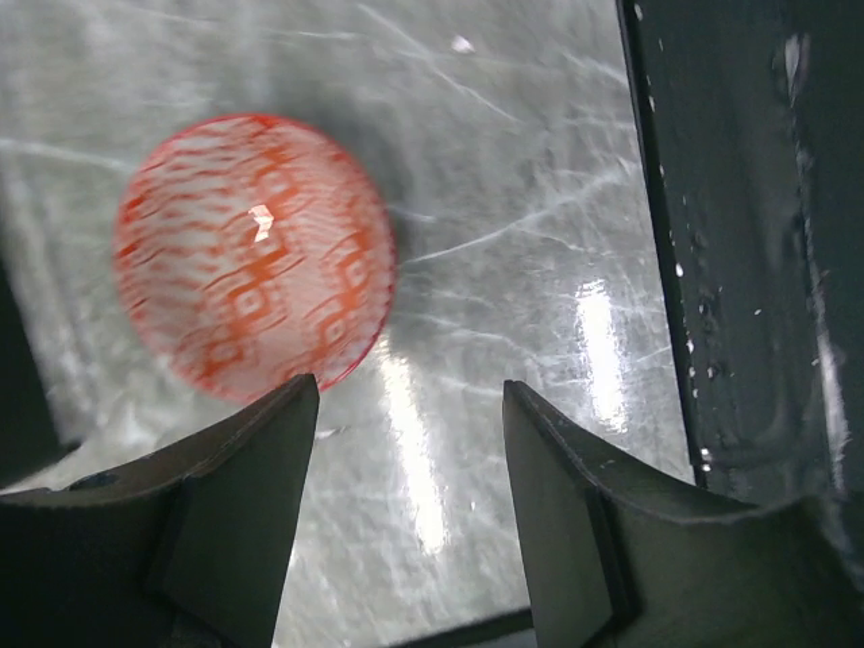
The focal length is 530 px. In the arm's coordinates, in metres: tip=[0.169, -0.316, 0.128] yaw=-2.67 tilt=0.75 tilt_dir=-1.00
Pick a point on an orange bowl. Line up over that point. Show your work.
Orange bowl: at (257, 250)
Going straight down, the gripper lands at: (440, 329)
Gap right in the image ≈ -0.072 m
Gap up in the image ≈ 0.039 m
Image right, in the arm's axes = (cos(yaw), sin(yaw)) = (cos(-2.67), sin(-2.67)) = (-0.891, -0.454)
Image up, in the arm's axes = (-sin(yaw), cos(yaw)) = (0.454, -0.891)
Move = gap right × image right + gap up × image up = -0.072 × (-0.891, -0.454) + 0.039 × (0.454, -0.891) = (0.082, -0.002) m
Goal = tip + move = (0.169, -0.316) + (0.082, -0.002) = (0.251, -0.318) m
Length of the move = √(0.082² + (-0.002)²) = 0.082 m
Lined up before the move (within 0.02 m)? 0.082 ≥ 0.02, so no
